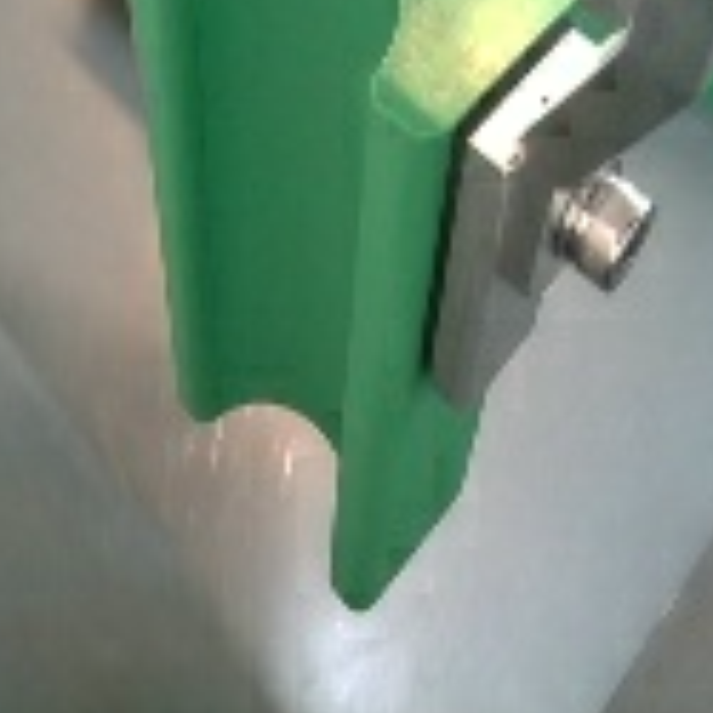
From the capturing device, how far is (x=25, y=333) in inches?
11.90

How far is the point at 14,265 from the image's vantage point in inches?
12.44

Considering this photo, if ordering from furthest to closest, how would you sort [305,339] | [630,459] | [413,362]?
[630,459]
[305,339]
[413,362]

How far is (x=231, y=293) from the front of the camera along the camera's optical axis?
18.2 centimetres

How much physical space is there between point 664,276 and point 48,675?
264 mm

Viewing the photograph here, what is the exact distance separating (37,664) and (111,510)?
2.75 inches

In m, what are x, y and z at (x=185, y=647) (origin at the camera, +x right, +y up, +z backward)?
(-0.045, -0.058, -0.231)

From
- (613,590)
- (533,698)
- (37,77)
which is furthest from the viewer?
(37,77)

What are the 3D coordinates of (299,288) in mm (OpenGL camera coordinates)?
(-11, 10, -174)

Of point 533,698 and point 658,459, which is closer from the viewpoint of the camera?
point 533,698

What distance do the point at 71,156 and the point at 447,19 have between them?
266mm

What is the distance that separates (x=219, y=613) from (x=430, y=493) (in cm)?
10.7

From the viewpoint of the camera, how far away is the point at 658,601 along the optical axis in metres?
0.288

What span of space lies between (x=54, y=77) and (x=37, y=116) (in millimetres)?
20

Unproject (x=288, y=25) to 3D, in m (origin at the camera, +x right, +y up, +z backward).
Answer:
(-0.011, 0.039, -0.141)

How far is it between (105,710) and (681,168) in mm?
302

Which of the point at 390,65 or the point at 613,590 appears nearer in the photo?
the point at 390,65

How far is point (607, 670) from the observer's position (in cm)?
27.4

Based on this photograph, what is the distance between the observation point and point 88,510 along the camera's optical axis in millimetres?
246

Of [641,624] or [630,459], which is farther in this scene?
[630,459]

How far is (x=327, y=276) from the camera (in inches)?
6.67

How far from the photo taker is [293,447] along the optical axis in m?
0.296

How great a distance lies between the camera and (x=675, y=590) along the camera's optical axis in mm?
290
